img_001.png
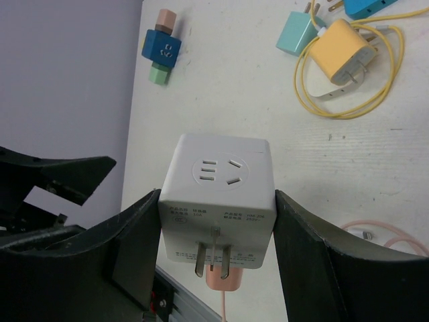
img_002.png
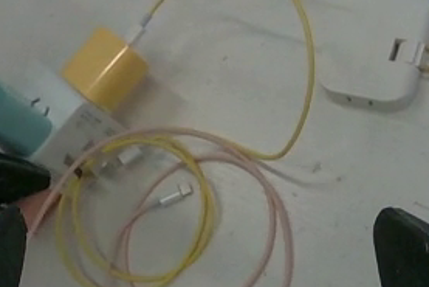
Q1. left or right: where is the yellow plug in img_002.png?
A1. left

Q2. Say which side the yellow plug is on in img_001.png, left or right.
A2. right

